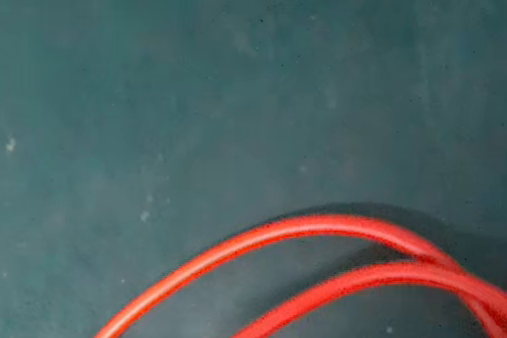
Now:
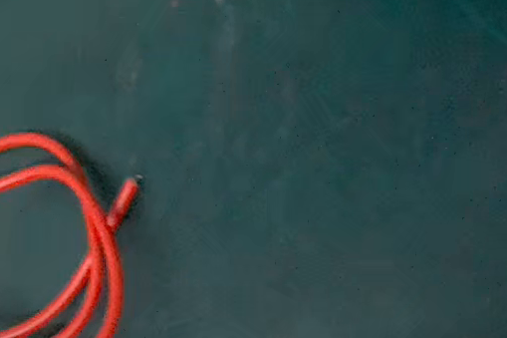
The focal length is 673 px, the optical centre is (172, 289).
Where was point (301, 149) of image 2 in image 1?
out of view
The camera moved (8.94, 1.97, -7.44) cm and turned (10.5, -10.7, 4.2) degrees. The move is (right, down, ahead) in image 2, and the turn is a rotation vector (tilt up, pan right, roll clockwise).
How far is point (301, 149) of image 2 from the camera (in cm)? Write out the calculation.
Same point in image 1: out of view, so can't triangulate
Estimated depth ≈ 14.4 cm
